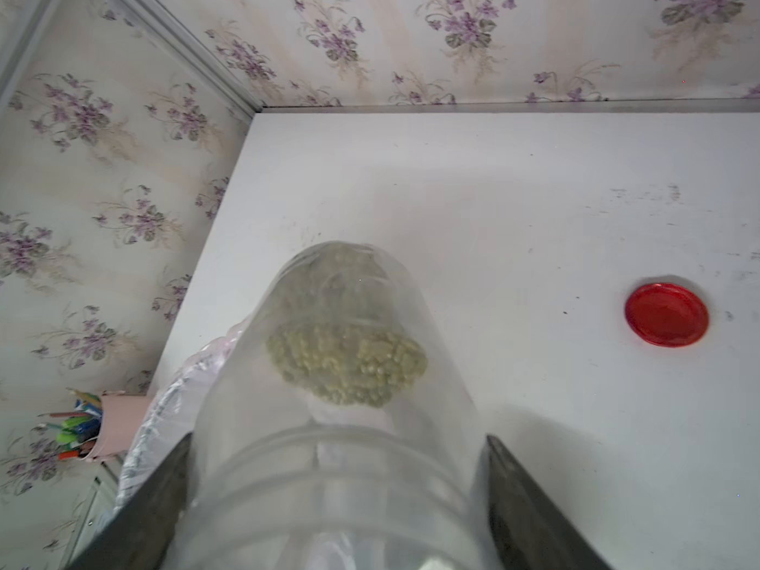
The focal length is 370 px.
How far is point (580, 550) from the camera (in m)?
0.060
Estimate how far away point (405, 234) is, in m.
0.560
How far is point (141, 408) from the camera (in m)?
0.655
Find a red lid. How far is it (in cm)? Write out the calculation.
Position in the image: (668, 315)
Edges: (659, 345), (674, 284)
Apparent size = √((674 − 659)² + (345 − 284)²) = 63 px
Physical size ≈ 6.2 cm
Distance = focal length × physical size ÷ apparent size = 370 × 6.2 ÷ 63 = 36.4 cm
